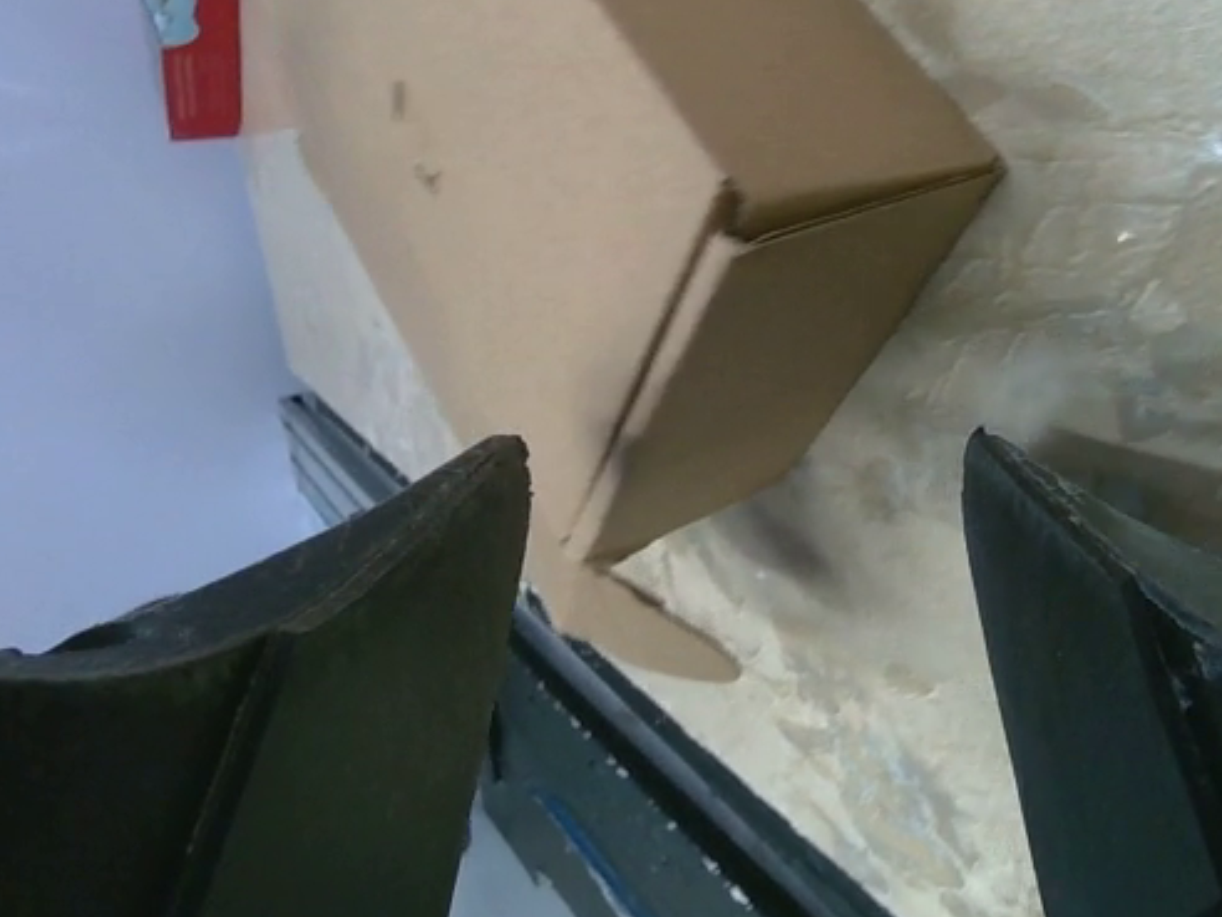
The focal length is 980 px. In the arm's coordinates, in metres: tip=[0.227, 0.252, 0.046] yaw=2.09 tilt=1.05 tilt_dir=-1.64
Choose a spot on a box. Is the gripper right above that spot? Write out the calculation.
Box: pixel (644, 185)
Spot straight below the gripper: (923, 395)
Gap right in the picture ≈ -0.001 m
Gap up in the picture ≈ 0.043 m
Picture right, in the arm's axes = (cos(yaw), sin(yaw)) = (cos(2.09), sin(2.09)) = (-0.496, 0.868)
Picture up, in the arm's axes = (-sin(yaw), cos(yaw)) = (-0.868, -0.496)
Move = gap right · picture right + gap up · picture up = -0.001 · (-0.496, 0.868) + 0.043 · (-0.868, -0.496) = (-0.037, -0.022) m
Target = tip + move = (0.227, 0.252) + (-0.037, -0.022) = (0.190, 0.230) m
Distance to move = √((-0.037)² + (-0.022)²) = 0.043 m
Lined up (within 0.02 m)? 0.043 ≥ 0.02, so no
